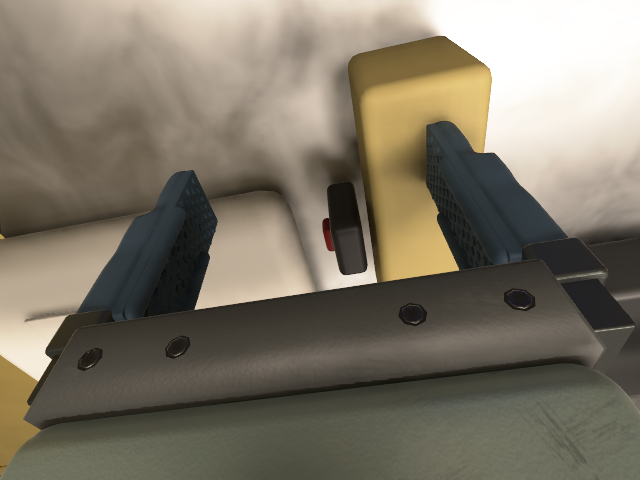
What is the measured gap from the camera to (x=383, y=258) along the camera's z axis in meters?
0.19

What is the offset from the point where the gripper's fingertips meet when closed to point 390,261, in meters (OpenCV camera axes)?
(0.040, 0.038, 0.035)

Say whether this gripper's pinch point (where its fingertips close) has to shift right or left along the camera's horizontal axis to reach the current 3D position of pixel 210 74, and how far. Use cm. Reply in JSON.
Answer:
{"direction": "left", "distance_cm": 5.2}

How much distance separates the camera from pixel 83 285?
0.23m

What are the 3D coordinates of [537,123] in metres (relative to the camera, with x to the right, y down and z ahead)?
(0.124, -0.066, 0.202)

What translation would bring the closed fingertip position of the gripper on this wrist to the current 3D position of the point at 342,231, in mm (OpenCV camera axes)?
(14, 23, 23)

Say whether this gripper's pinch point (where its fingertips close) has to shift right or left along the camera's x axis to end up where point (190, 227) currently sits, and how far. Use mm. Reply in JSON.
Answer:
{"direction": "left", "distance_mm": 46}

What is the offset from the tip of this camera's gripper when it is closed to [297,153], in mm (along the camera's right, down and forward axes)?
(-10, -24, 58)

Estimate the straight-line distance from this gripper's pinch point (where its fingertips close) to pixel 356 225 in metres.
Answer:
0.04

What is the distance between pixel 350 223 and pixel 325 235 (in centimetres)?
2.2

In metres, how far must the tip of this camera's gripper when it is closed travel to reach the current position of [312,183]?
0.07

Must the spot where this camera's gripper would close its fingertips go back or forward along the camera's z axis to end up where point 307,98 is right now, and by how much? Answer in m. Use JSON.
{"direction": "forward", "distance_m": 0.038}

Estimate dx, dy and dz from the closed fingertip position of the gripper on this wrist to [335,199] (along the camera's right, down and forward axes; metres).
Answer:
(0.011, 0.005, 0.041)

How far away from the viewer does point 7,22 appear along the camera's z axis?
163 mm

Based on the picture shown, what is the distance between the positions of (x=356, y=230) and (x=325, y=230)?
2.2 centimetres

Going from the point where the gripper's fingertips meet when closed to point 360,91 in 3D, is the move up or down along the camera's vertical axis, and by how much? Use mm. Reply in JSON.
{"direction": "up", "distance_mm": 31}

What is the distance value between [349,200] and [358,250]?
1.07 inches

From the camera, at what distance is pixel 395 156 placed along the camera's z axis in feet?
0.48

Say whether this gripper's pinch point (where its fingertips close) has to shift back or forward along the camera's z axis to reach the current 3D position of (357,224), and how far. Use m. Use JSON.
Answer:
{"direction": "forward", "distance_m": 0.023}

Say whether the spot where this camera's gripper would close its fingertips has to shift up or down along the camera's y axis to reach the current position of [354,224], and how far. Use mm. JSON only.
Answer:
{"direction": "down", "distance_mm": 19}
